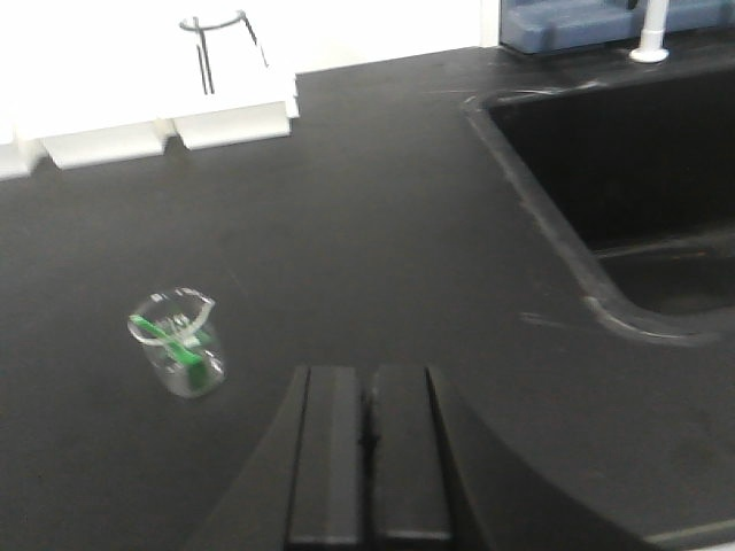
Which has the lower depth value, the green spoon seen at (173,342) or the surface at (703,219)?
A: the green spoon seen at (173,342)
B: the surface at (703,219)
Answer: A
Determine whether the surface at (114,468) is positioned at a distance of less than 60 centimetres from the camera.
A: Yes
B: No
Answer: A
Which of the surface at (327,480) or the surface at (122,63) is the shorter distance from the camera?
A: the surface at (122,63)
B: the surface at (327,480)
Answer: B
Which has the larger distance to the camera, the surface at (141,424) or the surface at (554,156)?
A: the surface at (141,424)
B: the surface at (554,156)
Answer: B
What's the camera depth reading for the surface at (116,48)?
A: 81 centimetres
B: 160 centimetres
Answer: A
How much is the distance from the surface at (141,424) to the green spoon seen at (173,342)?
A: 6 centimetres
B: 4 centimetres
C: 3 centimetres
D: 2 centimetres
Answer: A
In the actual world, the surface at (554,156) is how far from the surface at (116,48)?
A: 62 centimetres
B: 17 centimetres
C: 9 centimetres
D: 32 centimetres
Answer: A
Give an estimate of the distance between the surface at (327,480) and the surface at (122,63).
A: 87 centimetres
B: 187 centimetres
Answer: A
